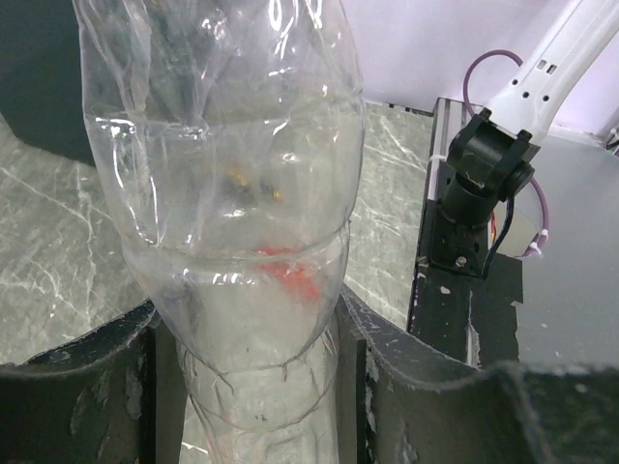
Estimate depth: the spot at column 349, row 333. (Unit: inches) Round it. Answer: 4
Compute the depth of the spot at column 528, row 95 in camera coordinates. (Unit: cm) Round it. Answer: 44
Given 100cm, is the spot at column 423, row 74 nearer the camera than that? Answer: Yep
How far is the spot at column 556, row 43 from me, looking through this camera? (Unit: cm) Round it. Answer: 41
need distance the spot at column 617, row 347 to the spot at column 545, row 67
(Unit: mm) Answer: 309
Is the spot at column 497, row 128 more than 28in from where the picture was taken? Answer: Nope
